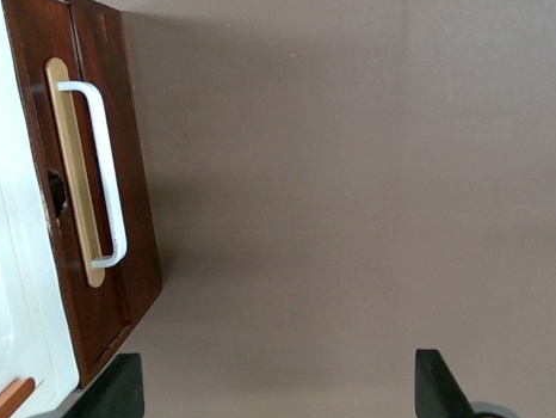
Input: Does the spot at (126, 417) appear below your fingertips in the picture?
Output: yes
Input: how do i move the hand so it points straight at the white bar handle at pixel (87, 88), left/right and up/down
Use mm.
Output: left: 177 millimeters, up: 97 millimeters
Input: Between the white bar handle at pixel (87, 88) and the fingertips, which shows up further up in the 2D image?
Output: the white bar handle at pixel (87, 88)
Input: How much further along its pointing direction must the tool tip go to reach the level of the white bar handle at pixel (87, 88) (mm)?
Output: around 252 millimeters
